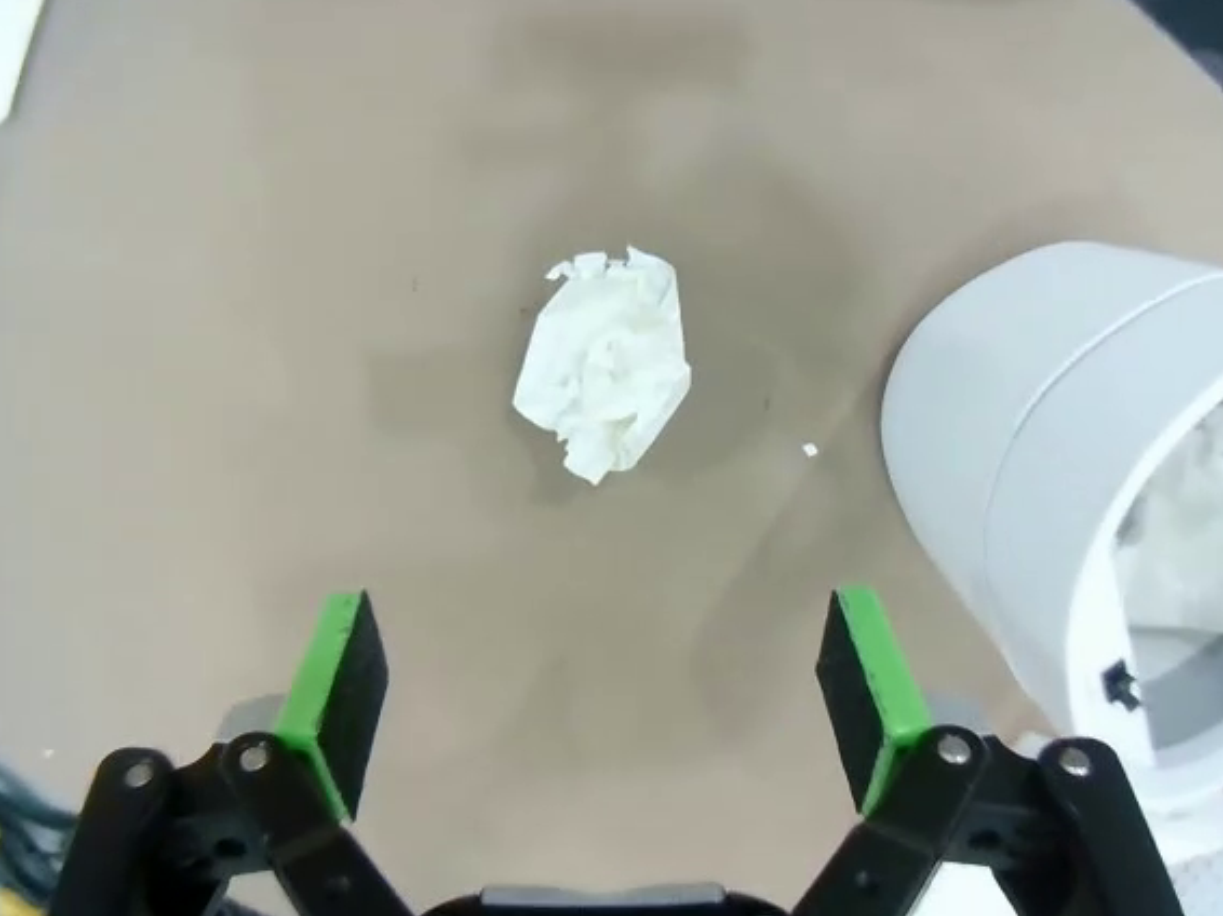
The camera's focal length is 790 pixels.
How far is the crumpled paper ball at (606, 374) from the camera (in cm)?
25.1
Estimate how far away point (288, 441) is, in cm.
26.3
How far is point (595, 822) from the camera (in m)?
0.324
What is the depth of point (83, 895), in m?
0.063
